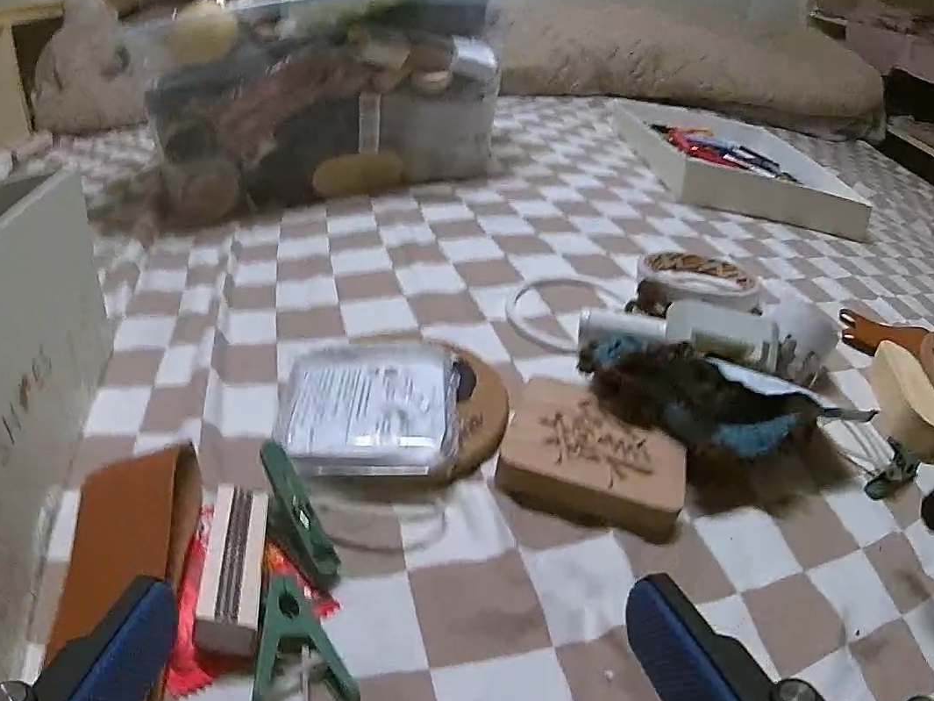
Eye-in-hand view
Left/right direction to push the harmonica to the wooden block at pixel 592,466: right.
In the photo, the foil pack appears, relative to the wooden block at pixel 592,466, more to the left.
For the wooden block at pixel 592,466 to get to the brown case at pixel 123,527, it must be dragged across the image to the left.
